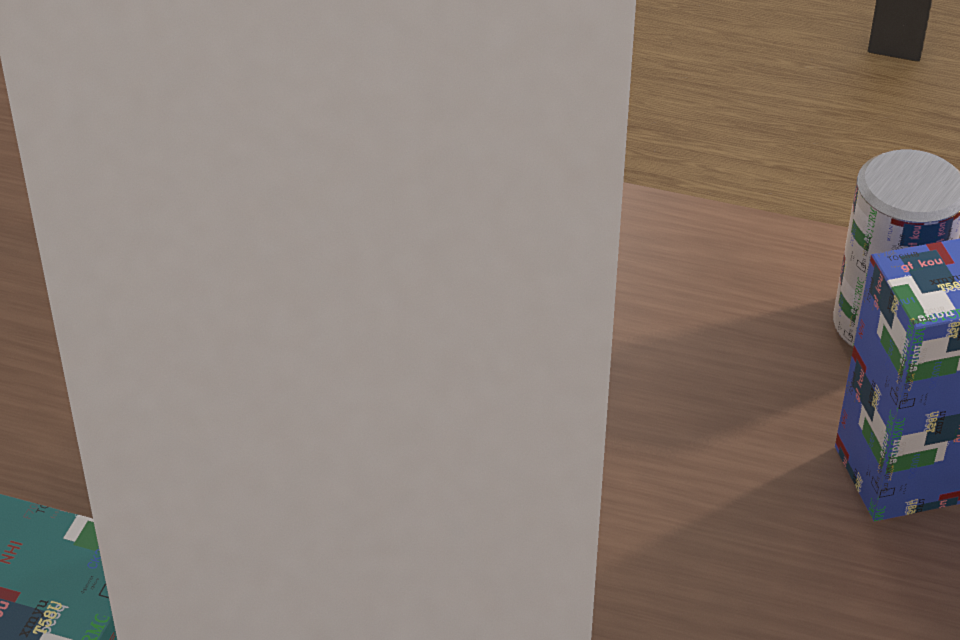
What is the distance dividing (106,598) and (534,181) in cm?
47.8

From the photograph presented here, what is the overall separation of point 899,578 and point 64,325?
1.943 feet

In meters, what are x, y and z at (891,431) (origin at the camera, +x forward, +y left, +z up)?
(1.112, -0.228, -0.062)

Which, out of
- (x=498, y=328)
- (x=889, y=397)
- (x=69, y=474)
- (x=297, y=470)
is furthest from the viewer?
(x=69, y=474)

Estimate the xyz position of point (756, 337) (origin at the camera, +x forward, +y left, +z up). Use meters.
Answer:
(1.272, -0.176, -0.011)

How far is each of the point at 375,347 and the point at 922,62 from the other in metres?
2.43

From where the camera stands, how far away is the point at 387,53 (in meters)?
0.62

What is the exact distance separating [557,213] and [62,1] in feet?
0.57

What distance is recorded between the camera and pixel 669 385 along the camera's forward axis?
4.074 ft

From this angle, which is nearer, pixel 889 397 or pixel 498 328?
pixel 498 328

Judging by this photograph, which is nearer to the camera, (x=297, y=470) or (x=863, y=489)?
(x=297, y=470)

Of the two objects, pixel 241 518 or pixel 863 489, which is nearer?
pixel 241 518

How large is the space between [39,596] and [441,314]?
1.409 feet

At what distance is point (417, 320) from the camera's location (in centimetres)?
70.3

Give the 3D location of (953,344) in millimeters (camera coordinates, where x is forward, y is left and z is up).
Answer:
(1070, -253, -13)

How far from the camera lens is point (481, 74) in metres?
0.63

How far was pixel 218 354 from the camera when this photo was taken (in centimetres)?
71.5

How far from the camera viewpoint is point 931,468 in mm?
1141

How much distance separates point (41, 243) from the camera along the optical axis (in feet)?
2.23

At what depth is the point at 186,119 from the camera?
64.1 cm

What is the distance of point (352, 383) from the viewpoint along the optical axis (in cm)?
72.5

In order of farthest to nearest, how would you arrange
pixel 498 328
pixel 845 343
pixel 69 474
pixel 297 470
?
pixel 845 343
pixel 69 474
pixel 297 470
pixel 498 328

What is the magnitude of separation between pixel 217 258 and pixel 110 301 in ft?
0.14
